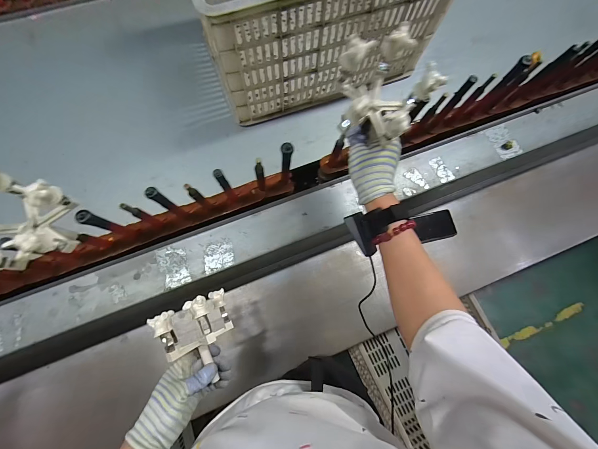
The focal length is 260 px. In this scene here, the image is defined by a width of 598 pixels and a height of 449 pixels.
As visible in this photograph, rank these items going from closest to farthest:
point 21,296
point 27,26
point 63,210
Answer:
1. point 63,210
2. point 21,296
3. point 27,26

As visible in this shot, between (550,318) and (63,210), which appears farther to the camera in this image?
(550,318)

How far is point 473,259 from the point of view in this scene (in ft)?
2.430

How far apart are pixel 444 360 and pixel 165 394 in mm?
379

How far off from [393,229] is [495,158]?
0.442 m

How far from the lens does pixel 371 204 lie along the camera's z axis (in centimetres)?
37.7

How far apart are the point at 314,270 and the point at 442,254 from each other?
1.218ft

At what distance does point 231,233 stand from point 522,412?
484mm

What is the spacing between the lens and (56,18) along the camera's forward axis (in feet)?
2.054

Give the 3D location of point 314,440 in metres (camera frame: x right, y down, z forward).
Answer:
(0.013, 0.191, 0.235)

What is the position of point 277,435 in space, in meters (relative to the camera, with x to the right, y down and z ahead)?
(-0.021, 0.203, 0.255)

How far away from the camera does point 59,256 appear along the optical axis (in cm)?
50.3

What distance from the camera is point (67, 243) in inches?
13.53

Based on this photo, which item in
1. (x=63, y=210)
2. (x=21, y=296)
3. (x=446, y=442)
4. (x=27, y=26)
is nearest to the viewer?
(x=446, y=442)

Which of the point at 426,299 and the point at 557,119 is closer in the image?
the point at 426,299

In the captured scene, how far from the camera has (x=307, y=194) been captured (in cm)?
57.6

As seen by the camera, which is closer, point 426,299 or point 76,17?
point 426,299

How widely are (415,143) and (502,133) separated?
0.213 metres

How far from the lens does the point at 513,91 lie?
0.584 metres

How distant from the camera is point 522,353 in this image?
133.3 cm

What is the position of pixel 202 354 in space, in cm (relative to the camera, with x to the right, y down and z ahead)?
(-16.2, 21.7, 44.4)

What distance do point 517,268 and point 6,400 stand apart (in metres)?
1.488

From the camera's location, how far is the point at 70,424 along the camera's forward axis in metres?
0.804
